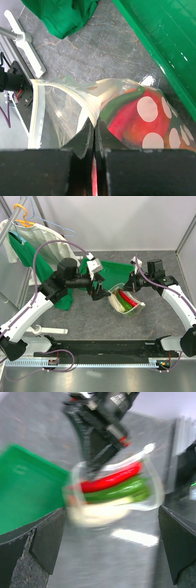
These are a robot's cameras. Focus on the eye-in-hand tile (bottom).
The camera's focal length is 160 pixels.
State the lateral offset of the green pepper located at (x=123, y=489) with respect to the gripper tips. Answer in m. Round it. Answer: 0.02 m to the right, more or less.
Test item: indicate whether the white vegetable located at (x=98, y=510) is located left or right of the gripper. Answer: I'm going with left.
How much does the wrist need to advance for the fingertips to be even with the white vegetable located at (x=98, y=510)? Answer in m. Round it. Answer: About 0.08 m.
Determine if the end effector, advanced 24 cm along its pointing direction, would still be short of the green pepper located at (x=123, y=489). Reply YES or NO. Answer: NO.
